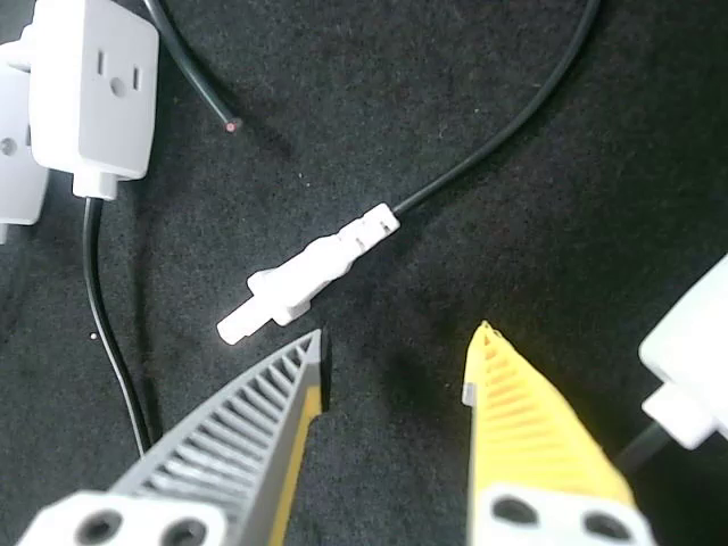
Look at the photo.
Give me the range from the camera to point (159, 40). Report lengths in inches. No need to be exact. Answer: 7 inches
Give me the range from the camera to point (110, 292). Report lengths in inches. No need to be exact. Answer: 7 inches
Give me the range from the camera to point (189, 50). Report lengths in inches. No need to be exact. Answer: 6 inches
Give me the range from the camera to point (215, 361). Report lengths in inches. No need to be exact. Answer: 6 inches
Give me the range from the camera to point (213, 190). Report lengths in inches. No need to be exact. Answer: 6 inches
